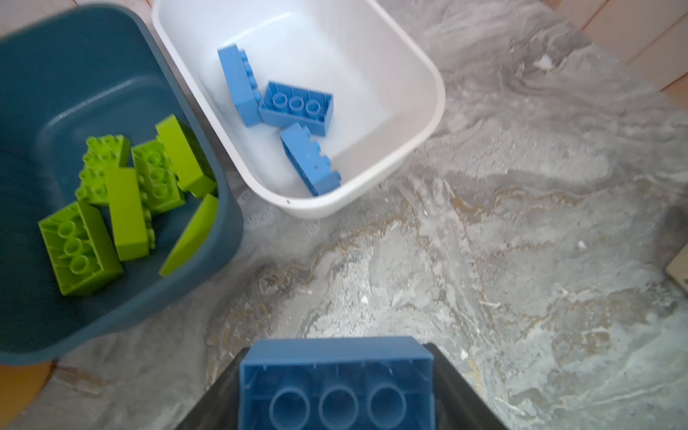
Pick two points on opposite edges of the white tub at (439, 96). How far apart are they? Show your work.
Real size ≈ 15.6 cm
Edges: (212, 126), (392, 18)
Size in the image = √((392 − 212)² + (126 − 18)²) = 210 px
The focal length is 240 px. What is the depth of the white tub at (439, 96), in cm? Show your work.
Distance from the camera = focal length × real size / size in the image = 240 × 15.6 / 210 = 17.8 cm
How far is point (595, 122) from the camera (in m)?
0.247
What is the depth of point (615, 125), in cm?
24.6
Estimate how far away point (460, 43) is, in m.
0.273
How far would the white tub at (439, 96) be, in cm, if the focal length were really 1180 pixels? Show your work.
Distance from the camera = focal length × real size / size in the image = 1180 × 15.6 / 210 = 87.7 cm
